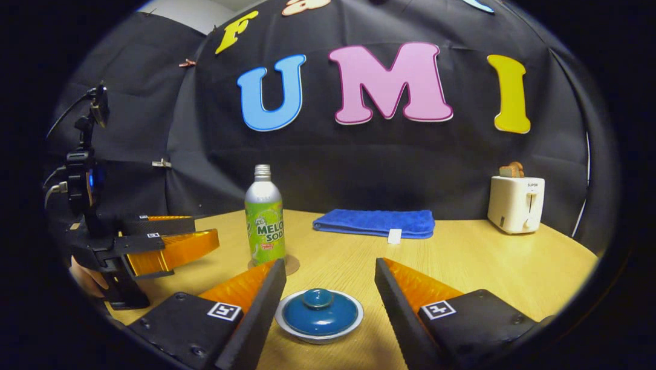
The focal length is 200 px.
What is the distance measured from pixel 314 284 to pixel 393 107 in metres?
0.60

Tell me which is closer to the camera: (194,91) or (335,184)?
(335,184)

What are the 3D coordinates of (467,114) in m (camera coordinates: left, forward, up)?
(-0.434, 0.449, 0.246)

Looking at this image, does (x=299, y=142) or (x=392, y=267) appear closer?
(x=392, y=267)

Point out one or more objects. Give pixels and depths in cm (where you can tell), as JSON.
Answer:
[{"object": "white toaster", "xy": [512, 202]}, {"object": "bottle", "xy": [264, 223], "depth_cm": 30.0}, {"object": "wooden table", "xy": [485, 266]}, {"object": "folded blue towel", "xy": [373, 223], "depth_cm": 56.0}]

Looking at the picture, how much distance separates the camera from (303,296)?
0.14m

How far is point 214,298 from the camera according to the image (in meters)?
0.08

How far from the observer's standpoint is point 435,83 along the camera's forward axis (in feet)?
1.52

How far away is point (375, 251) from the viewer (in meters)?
0.40

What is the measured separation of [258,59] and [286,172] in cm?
64.5

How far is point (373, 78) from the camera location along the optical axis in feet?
1.81

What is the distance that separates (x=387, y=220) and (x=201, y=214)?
94.5 cm

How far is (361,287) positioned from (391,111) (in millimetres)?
569

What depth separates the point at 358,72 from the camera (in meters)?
0.56

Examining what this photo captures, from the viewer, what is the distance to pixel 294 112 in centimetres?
71.4

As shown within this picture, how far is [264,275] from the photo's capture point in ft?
0.40

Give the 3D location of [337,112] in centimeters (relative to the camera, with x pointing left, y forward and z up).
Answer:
(-3.4, 64.9, 29.1)

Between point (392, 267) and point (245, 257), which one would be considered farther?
point (245, 257)
